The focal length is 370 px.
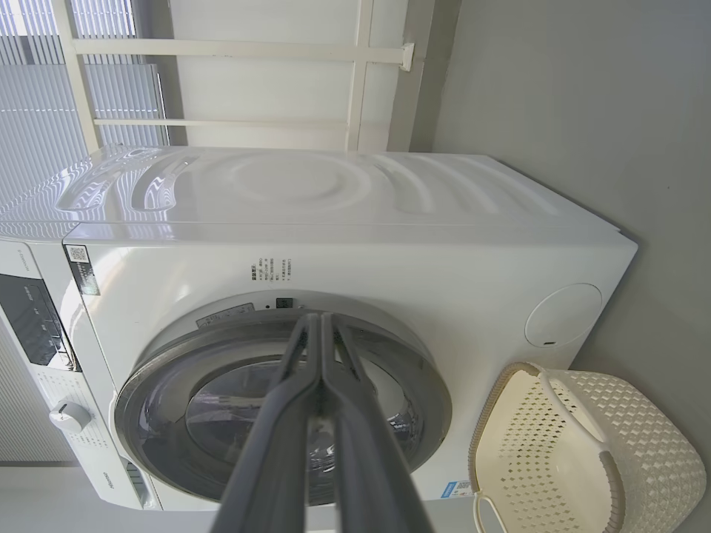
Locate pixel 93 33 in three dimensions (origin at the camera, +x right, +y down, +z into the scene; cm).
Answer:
(-72.7, -65.5, 90.0)

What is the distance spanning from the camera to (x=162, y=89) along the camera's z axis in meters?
1.015

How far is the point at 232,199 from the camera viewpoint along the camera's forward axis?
1.519 feet

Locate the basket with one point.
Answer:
[583,451]

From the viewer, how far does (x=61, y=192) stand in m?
0.439

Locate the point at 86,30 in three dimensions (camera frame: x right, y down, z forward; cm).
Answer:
(-74.4, -66.0, 89.1)

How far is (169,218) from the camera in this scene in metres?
0.407

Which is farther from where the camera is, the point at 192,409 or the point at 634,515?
the point at 192,409

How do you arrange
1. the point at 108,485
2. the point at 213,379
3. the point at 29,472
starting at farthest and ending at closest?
the point at 29,472
the point at 108,485
the point at 213,379

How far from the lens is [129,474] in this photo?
1.779 feet

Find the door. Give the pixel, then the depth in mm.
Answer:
(421,384), 443 mm

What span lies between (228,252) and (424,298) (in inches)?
9.16

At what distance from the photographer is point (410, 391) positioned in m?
0.450

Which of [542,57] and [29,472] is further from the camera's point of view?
[29,472]

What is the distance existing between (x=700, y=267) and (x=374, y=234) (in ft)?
1.093

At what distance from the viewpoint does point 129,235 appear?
1.185 ft

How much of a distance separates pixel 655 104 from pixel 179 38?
3.578ft

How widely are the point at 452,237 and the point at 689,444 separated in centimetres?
32.4

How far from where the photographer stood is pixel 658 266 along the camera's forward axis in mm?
447
